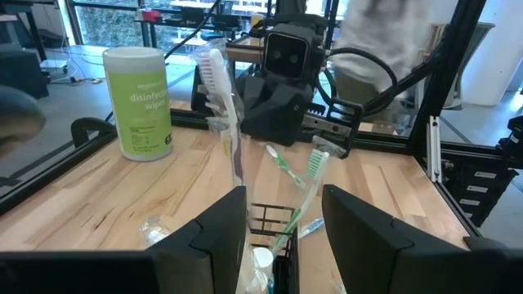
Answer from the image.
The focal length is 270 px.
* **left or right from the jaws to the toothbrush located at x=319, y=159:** right
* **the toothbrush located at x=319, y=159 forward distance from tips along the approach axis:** 12 centimetres
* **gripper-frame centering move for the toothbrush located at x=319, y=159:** right by 4 centimetres / down by 3 centimetres
